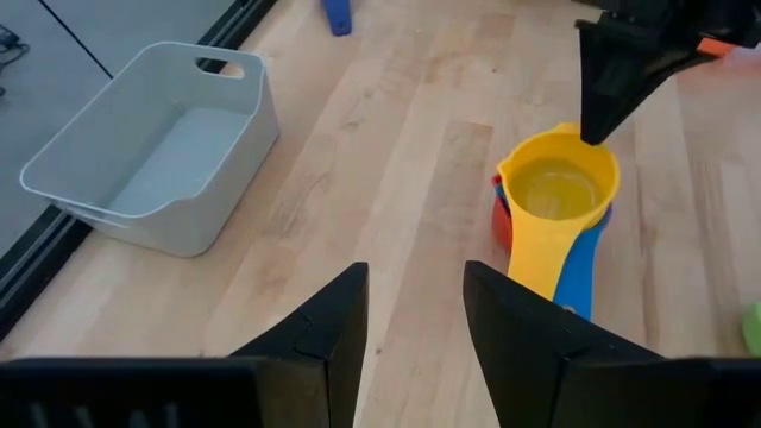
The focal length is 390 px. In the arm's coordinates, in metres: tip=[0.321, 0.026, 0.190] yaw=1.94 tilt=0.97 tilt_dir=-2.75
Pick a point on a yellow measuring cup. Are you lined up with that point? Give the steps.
Yellow measuring cup: at (559, 171)
Spot straight below the gripper: (410, 408)
Error right in the picture: about 0.128 m
Error up in the picture: about 0.166 m
Picture right, in the arm's axes = (cos(yaw), sin(yaw)) = (cos(1.94), sin(1.94)) = (-0.361, 0.933)
Picture up, in the arm's axes = (-sin(yaw), cos(yaw)) = (-0.933, -0.361)
Move = error right * picture right + error up * picture up = 0.128 * (-0.361, 0.933) + 0.166 * (-0.933, -0.361) = (-0.201, 0.059) m
Target = tip + move = (0.321, 0.026) + (-0.201, 0.059) = (0.120, 0.085) m
Length of the move = sqrt((-0.201)^2 + 0.059^2) = 0.209 m
Lined up (within 0.02 m)? 0.209 >= 0.02, so no
